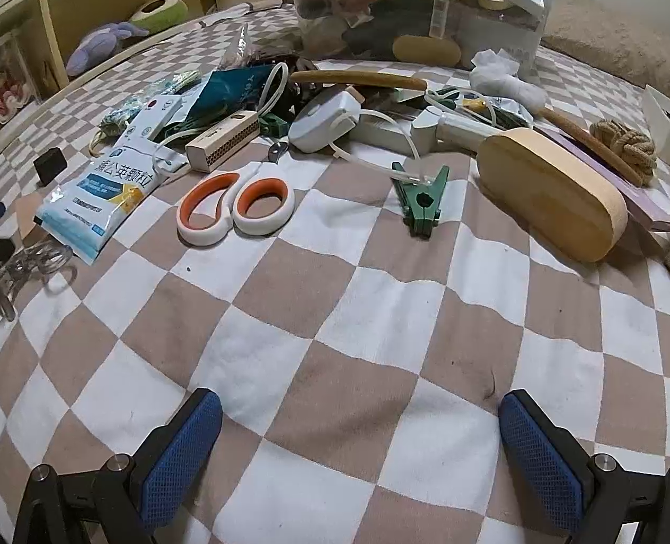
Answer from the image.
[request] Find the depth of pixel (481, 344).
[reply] It's about 0.106 metres away.
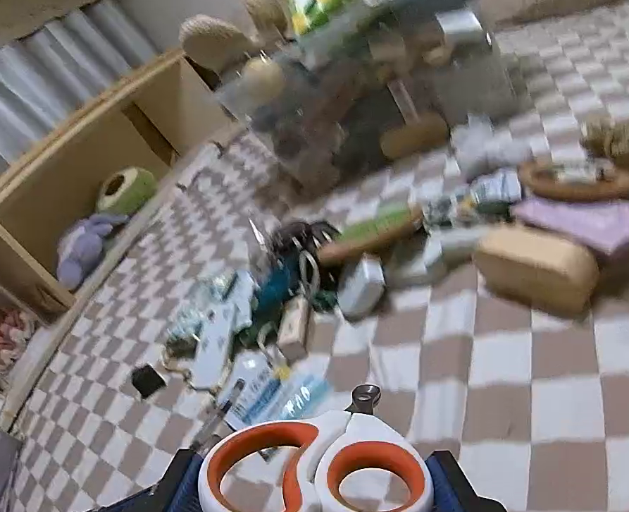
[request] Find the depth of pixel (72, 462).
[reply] It's about 0.382 metres away.
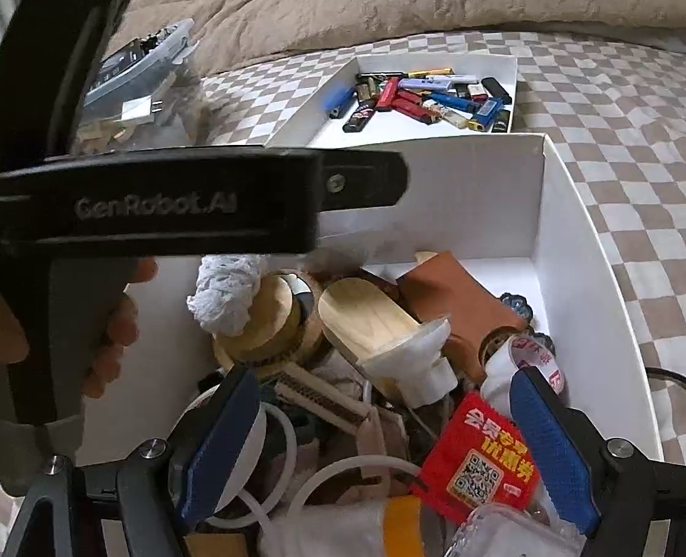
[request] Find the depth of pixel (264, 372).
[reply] It's about 0.250 metres away.
